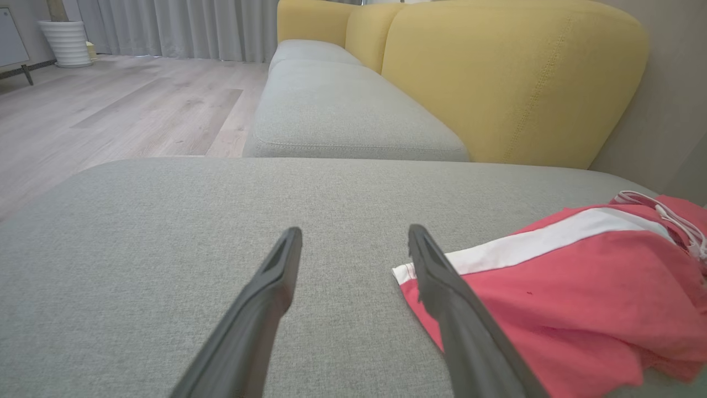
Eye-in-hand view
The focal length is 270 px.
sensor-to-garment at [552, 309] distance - 18.9 centimetres.
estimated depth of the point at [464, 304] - 7.0 centimetres.
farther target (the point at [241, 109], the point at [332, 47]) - The point at [332, 47].
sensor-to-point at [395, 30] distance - 130.0 centimetres.
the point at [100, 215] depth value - 28.3 centimetres.
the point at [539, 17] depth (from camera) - 56.2 centimetres.
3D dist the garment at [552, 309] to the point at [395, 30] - 146.6 centimetres.
